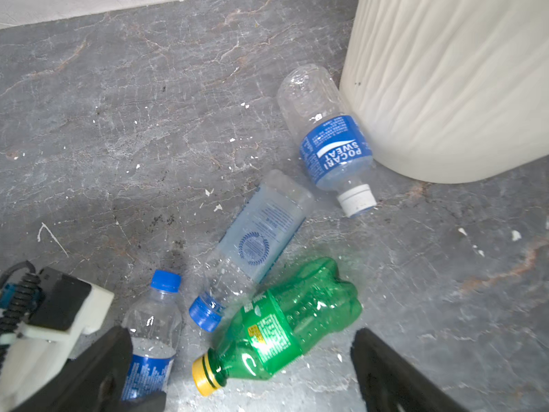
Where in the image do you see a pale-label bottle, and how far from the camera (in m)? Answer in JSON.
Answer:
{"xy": [257, 242], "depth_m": 0.215}

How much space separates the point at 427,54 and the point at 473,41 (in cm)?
2.5

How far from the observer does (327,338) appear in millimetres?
248

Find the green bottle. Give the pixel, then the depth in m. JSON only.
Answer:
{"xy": [290, 321], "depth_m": 0.200}

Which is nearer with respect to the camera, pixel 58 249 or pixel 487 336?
pixel 487 336

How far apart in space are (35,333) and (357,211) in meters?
0.27

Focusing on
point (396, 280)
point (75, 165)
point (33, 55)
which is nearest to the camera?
point (396, 280)

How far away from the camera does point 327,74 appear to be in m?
0.27

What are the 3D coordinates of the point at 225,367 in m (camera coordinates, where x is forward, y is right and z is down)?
(0.200, -0.044, 0.134)

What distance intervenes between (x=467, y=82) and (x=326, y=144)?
0.10 meters

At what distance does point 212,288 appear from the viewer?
213 mm

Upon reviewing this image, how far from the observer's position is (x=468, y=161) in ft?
0.77

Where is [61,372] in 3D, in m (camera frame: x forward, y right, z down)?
(0.055, -0.059, 0.043)

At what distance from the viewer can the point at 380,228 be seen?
276mm

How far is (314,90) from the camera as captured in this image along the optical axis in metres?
0.25

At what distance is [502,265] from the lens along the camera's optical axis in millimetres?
266

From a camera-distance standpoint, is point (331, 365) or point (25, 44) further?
point (25, 44)

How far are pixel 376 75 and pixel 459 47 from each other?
0.221 ft

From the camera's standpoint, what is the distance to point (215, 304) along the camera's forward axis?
217 millimetres
